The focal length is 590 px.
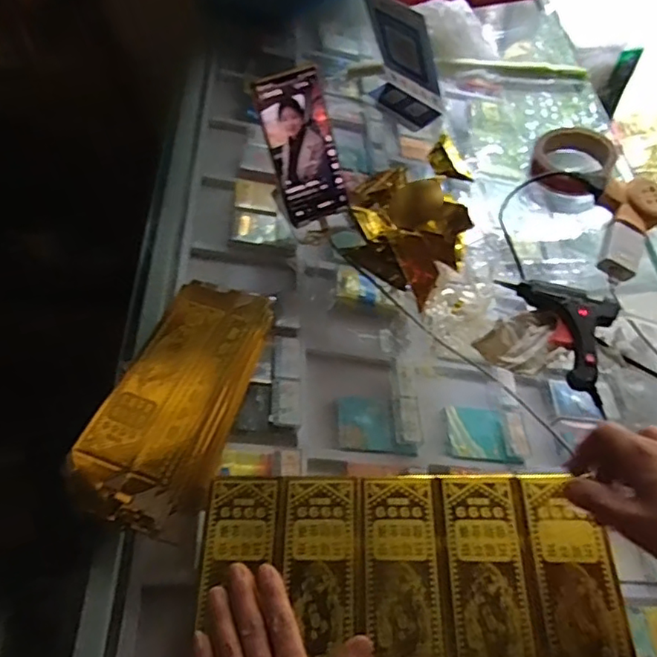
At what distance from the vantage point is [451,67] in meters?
0.873

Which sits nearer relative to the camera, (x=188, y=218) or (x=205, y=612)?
(x=205, y=612)

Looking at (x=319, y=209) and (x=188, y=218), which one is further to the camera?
(x=188, y=218)

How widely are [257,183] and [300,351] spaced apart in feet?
0.898

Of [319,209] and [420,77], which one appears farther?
[420,77]

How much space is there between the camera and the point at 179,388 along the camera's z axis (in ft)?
1.866

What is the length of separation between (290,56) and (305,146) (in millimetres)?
470

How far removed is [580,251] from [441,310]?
1.246 feet

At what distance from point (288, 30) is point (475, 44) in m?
0.369

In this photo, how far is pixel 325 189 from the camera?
2.234 ft

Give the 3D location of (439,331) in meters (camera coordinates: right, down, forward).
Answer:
(0.119, 0.004, 0.632)

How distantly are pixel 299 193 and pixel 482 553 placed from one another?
1.371ft

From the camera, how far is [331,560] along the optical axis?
0.469m

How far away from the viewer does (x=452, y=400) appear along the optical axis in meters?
0.716

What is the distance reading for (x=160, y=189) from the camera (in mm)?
785

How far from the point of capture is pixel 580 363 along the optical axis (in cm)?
57.2

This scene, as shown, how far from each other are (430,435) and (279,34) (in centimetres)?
78.7

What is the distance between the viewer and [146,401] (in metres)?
0.563

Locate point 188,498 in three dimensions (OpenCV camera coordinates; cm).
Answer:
(-12.3, 14.9, 51.9)

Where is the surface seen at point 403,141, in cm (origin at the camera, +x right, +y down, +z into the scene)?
(12.8, -31.6, 100.2)

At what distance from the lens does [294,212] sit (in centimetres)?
67.8

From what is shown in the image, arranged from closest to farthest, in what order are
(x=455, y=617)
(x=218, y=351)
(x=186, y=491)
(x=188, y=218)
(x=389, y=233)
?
1. (x=455, y=617)
2. (x=186, y=491)
3. (x=218, y=351)
4. (x=389, y=233)
5. (x=188, y=218)

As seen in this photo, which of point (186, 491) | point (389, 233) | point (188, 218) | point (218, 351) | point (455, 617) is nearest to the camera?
point (455, 617)
